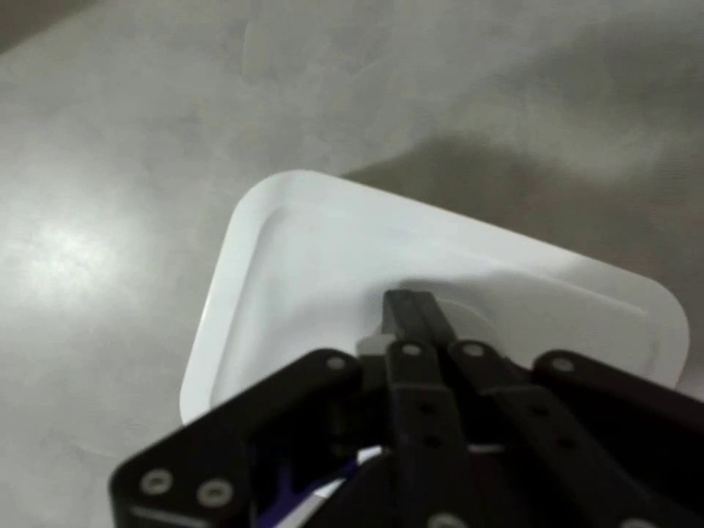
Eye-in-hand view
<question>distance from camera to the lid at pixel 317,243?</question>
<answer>7 inches.</answer>
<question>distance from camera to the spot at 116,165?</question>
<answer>13 inches.</answer>
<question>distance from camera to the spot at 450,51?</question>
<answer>13 inches.</answer>
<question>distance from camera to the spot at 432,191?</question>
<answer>13 inches.</answer>
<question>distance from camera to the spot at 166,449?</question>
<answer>4 inches.</answer>
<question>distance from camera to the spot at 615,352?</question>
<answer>7 inches.</answer>
